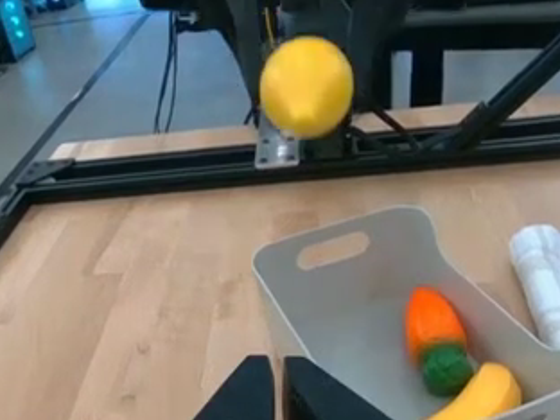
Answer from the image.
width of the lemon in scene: 4.1 cm.
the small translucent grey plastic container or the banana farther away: The small translucent grey plastic container.
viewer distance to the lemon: 25.5 cm.
